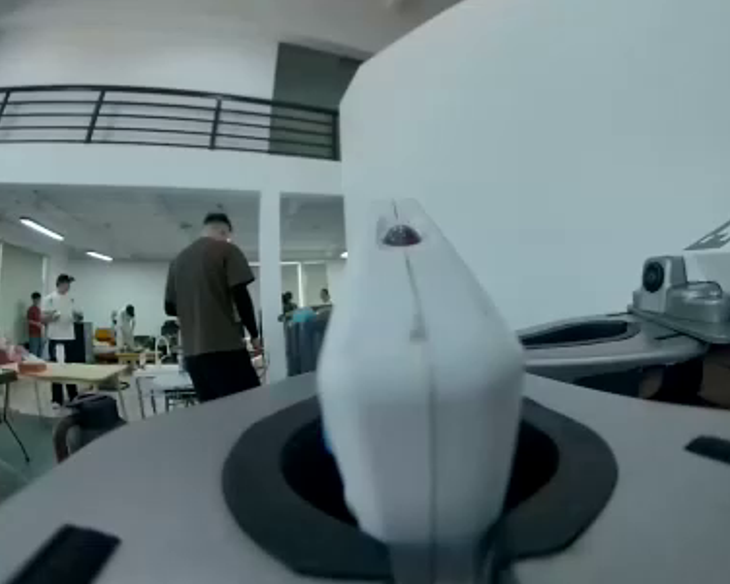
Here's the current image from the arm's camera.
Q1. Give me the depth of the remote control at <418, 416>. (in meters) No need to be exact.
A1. That's 0.05m.

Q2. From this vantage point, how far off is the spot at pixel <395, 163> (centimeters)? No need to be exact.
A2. The depth is 219cm.

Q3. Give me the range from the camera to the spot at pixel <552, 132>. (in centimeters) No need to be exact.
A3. 98cm, roughly.

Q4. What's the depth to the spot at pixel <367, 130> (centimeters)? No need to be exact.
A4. Its depth is about 262cm.

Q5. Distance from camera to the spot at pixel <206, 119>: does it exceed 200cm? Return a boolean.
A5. true

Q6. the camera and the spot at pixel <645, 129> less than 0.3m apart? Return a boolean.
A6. false

